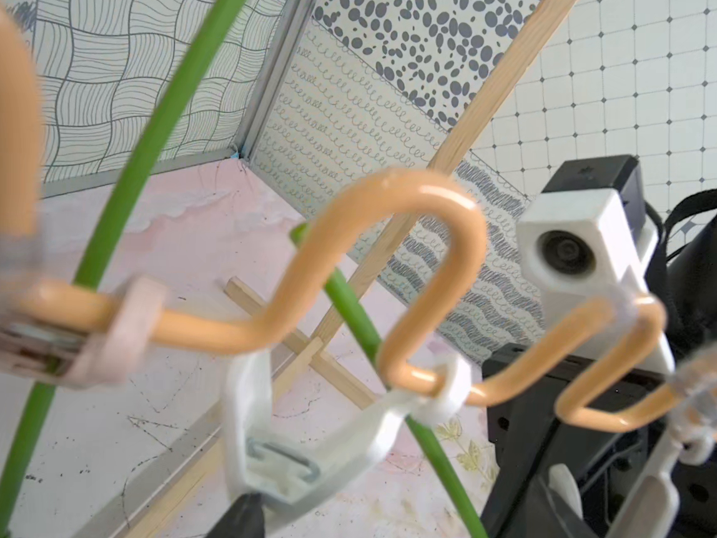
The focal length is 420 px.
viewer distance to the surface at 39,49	18.3 inches.
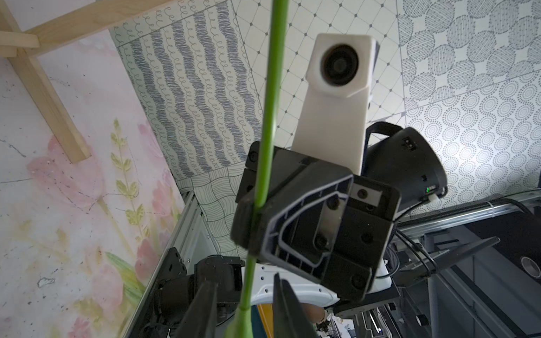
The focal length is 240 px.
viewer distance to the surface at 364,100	5.9 inches.
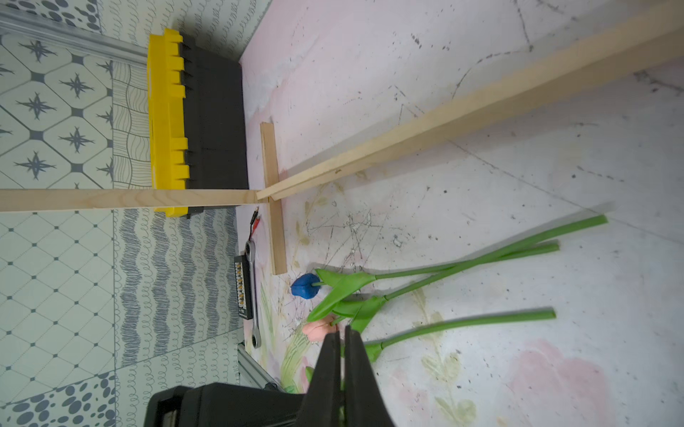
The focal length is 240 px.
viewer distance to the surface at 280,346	18.6 inches.
